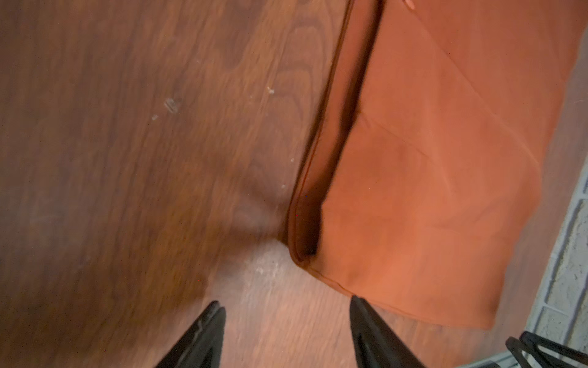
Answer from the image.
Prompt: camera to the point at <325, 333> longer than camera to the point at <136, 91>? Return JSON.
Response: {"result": true}

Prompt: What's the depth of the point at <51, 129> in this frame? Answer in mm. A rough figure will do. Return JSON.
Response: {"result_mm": 70}

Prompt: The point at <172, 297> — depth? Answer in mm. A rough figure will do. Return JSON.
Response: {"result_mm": 96}

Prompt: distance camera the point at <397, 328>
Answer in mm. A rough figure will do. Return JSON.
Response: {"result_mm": 195}

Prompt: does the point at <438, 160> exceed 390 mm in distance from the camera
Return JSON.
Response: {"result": false}

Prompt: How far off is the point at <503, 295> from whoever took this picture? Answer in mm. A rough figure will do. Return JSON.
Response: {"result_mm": 343}

